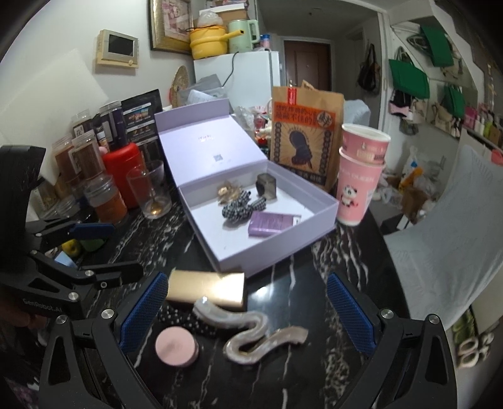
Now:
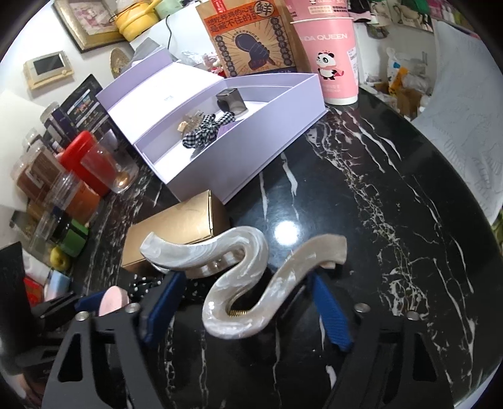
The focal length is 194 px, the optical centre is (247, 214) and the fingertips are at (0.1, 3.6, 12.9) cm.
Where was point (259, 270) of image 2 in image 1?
[260, 335]
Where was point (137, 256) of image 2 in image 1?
[178, 297]
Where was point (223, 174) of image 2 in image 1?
[251, 262]
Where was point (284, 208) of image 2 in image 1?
[282, 296]
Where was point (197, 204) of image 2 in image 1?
[233, 281]
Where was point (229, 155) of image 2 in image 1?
[260, 253]
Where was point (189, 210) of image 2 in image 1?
[227, 283]
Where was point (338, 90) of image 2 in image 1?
[348, 214]
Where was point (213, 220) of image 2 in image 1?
[243, 298]
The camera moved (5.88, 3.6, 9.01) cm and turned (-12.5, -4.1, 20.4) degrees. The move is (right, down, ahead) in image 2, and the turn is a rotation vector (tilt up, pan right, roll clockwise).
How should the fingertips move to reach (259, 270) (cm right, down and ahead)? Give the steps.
Same point in image 1: (260, 335)
Lens distortion: too large to triangulate
Depth by eye ≈ 9.9 cm
Right of the camera = (x − centre x) × depth / focal length = (259 − 247) × 9.9 / 194 = 0.6 cm
Down from the camera = (y − centre y) × depth / focal length = (270 − 214) × 9.9 / 194 = 2.9 cm
Offset = (right, down, depth) − fingertips = (0.6, 2.9, 9.9) − (0.1, 3.6, 12.9) = (0.5, -0.7, -3.0) cm
If I closed now, would that point be between the fingertips? maybe
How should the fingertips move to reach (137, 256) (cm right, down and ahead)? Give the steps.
Same point in image 1: (178, 297)
Lens distortion: too large to triangulate
Depth by eye ≈ 14.1 cm
Right of the camera ≈ -9.2 cm
Down from the camera ≈ 3.5 cm
Offset = (right, down, depth) − fingertips = (-9.2, 3.5, 14.1) − (0.1, 3.6, 12.9) = (-9.3, -0.1, 1.2) cm
If I closed now, would that point be between the fingertips? no
